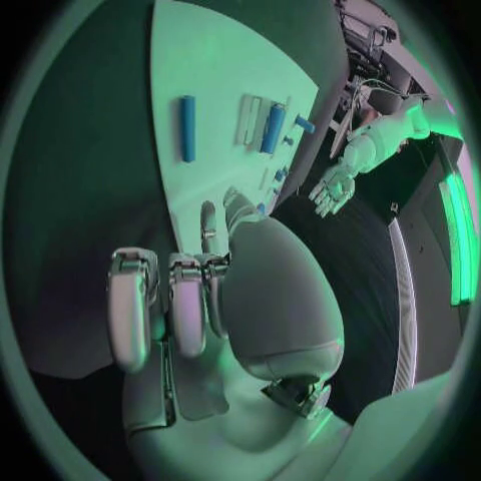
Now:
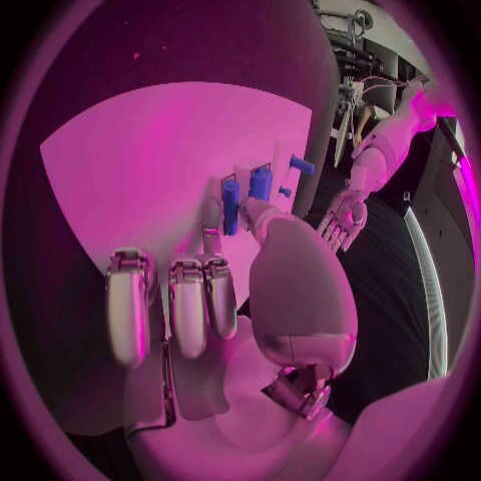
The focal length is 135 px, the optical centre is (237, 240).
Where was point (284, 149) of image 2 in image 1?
[292, 106]
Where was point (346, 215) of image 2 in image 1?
[336, 187]
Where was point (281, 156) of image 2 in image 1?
[289, 110]
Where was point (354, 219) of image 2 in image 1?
[343, 190]
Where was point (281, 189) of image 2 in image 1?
[285, 138]
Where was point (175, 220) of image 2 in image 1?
[215, 109]
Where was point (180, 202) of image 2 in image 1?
[222, 98]
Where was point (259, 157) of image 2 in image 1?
[274, 99]
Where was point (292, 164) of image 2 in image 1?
[297, 122]
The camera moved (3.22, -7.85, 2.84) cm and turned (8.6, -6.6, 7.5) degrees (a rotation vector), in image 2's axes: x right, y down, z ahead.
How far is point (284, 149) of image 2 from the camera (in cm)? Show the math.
In image 1: (292, 106)
Lens distortion: too large to triangulate
Estimated depth ≈ 20.3 cm
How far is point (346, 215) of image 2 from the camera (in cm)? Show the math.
In image 1: (336, 187)
Lens distortion: too large to triangulate
Estimated depth ≈ 32.1 cm
